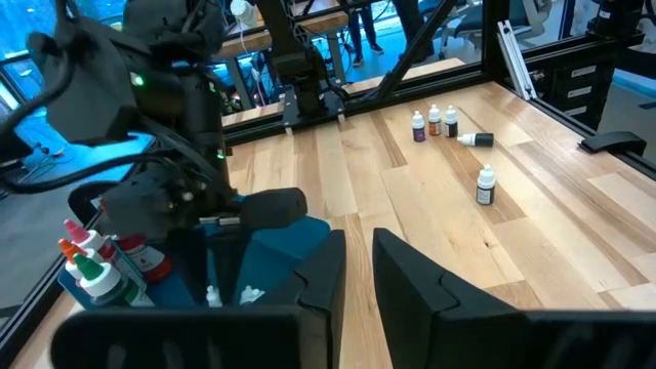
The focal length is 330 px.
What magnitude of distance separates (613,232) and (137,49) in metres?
0.440

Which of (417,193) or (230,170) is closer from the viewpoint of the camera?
(417,193)

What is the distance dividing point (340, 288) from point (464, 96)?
2.075 ft

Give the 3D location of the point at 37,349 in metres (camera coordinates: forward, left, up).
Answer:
(0.363, 0.323, -0.178)

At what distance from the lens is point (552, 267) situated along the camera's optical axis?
0.302 meters

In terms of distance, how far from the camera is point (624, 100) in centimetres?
201.6

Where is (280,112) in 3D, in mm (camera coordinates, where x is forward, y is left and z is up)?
(732, 110, 166)

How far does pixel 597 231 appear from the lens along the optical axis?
0.322 m

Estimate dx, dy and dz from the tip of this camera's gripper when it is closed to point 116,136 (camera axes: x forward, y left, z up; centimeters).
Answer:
(10.2, 14.8, 5.2)

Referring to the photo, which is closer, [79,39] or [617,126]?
[79,39]

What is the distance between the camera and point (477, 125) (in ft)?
1.749

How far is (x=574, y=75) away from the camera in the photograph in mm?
645

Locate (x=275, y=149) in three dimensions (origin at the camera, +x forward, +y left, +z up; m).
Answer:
(0.631, 0.104, 0.073)

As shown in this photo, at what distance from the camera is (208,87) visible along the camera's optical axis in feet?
0.917

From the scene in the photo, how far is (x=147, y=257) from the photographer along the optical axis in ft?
1.274

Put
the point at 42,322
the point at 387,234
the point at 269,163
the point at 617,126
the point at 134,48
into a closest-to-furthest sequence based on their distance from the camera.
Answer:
1. the point at 387,234
2. the point at 134,48
3. the point at 42,322
4. the point at 269,163
5. the point at 617,126

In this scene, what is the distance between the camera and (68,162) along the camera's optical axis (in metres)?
3.343

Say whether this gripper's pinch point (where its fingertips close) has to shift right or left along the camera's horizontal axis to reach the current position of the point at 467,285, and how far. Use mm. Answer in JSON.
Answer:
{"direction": "right", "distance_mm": 18}

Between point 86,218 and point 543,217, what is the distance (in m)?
0.716

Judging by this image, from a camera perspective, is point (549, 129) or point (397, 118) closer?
point (549, 129)

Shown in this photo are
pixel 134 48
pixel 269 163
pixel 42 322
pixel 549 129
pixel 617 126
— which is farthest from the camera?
pixel 617 126

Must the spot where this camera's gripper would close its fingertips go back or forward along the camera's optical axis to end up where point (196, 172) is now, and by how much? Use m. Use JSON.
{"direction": "forward", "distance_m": 0.140}

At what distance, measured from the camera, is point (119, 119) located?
206 millimetres

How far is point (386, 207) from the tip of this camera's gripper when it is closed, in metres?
0.320

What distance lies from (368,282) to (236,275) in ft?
0.427

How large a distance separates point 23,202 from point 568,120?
384.0cm

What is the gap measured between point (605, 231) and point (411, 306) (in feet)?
1.165
